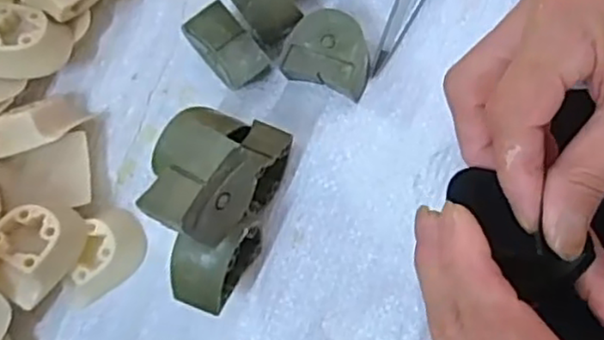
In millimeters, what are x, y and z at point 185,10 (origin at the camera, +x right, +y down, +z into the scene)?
(-69, -98, 426)

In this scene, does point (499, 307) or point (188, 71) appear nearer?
point (499, 307)

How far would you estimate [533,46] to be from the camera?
0.21 meters

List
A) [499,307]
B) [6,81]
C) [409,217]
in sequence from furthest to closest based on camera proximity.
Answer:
[6,81]
[409,217]
[499,307]

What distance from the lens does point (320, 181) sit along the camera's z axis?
15.20 inches

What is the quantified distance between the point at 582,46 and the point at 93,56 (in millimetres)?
319

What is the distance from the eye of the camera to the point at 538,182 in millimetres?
221

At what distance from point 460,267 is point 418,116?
0.554ft

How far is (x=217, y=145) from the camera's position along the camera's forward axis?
32.2 cm

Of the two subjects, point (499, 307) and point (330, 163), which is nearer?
point (499, 307)

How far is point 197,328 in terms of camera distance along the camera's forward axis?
389 mm

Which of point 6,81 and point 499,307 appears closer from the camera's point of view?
point 499,307

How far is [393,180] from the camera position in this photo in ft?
1.23

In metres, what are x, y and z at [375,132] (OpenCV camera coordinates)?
(0.043, -0.021, 0.382)

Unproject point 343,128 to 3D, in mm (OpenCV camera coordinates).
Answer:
(25, -24, 388)

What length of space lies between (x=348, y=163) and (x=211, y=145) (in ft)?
0.30

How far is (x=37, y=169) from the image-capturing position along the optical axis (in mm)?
410

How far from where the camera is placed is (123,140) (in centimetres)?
41.8

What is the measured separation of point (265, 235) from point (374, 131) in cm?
8.2

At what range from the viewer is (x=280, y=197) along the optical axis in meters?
0.39

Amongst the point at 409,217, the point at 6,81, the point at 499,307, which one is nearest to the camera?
the point at 499,307

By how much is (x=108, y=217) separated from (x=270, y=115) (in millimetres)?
102

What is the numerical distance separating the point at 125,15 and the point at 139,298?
16.8 cm
